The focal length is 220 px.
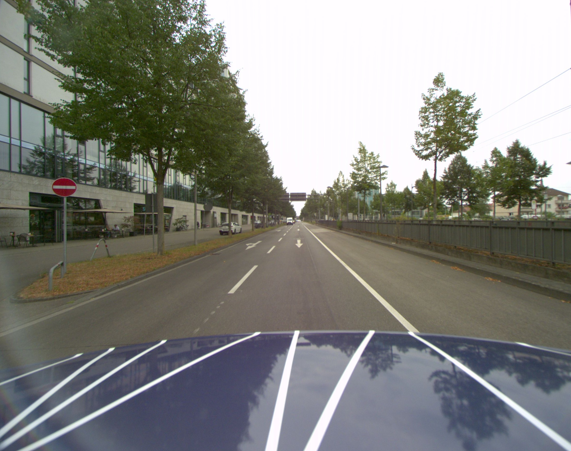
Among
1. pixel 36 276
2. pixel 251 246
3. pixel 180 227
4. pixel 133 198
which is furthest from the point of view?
pixel 180 227

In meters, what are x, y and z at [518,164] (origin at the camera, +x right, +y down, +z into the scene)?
(30.07, -7.81, 26.61)

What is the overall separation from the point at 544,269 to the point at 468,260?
168cm

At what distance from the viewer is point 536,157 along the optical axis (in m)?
25.9

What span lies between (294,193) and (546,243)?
40.4m

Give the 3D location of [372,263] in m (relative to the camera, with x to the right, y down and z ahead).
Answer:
(3.17, 1.38, 7.91)

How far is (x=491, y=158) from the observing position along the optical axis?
730 inches

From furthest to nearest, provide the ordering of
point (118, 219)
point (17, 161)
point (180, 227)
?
point (180, 227) > point (118, 219) > point (17, 161)

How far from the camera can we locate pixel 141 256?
39.8 ft

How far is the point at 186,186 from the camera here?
39.0m

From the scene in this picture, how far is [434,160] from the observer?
8.41 metres

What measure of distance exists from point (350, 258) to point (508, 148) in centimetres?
3416

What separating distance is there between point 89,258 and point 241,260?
835cm

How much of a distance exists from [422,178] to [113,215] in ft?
175

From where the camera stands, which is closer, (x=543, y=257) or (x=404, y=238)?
(x=543, y=257)

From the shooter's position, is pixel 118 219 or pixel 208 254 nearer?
pixel 208 254

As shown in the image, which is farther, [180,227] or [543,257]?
[180,227]

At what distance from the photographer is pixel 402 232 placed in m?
10.8

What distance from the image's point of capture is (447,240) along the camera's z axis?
24.7 feet

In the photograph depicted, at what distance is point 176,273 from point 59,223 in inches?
647

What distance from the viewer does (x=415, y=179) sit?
47777mm

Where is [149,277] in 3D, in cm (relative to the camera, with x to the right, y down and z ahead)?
(-411, 158, 704)

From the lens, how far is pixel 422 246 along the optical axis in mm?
9011
